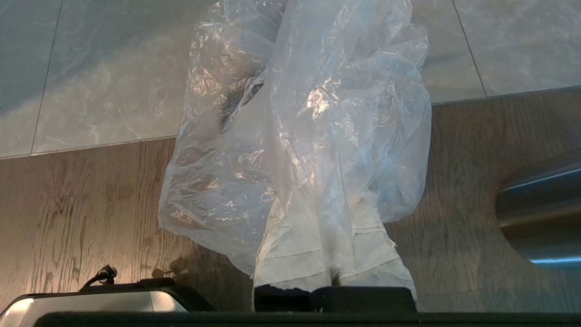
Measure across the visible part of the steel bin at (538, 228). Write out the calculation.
Real size ≈ 21.5 cm
Endpoints: (538, 164), (538, 264)
Size in pixels = 264 - 164 = 100 px
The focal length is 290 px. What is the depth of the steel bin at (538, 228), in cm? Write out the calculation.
Distance from the camera = focal length · real size / size in pixels = 290 · 21.5 / 100 = 62.4 cm
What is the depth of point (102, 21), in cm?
92.9
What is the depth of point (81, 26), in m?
0.930
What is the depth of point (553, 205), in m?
0.545
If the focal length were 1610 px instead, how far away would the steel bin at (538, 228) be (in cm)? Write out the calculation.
Distance from the camera = focal length · real size / size in pixels = 1610 · 21.5 / 100 = 346.1 cm
